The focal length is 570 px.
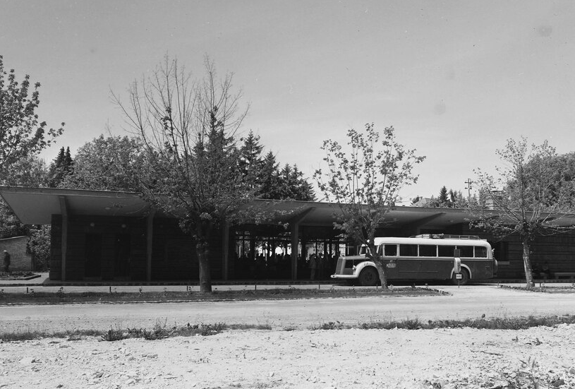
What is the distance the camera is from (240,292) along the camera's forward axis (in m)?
21.5

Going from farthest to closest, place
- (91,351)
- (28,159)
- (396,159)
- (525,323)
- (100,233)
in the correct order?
(100,233) → (396,159) → (28,159) → (525,323) → (91,351)

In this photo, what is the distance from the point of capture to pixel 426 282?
1189 inches

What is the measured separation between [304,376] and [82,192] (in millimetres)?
20880

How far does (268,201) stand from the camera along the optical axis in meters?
26.3

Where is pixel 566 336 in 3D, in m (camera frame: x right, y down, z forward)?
(5.05, 2.57, 10.33)

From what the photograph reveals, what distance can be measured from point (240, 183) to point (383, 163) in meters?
6.67

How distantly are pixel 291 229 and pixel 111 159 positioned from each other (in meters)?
21.0

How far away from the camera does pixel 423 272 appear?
28859 millimetres

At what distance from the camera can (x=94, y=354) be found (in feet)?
26.4

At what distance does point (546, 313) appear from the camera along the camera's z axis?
598 inches

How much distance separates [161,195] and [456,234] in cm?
2257

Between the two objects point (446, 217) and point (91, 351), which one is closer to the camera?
point (91, 351)

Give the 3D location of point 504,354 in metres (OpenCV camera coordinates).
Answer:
(3.24, 2.38, 8.53)

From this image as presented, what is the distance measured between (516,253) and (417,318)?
90.1 feet

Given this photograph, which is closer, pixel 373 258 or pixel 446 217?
pixel 373 258

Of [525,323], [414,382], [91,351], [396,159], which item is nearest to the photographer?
[414,382]

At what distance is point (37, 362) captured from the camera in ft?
24.6

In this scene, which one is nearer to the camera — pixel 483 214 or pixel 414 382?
pixel 414 382

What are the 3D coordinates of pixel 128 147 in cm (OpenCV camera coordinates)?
(-1093, -324, 3914)

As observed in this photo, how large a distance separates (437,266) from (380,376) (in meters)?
23.0

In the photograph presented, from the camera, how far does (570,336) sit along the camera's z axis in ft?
34.0

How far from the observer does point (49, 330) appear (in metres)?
10.9
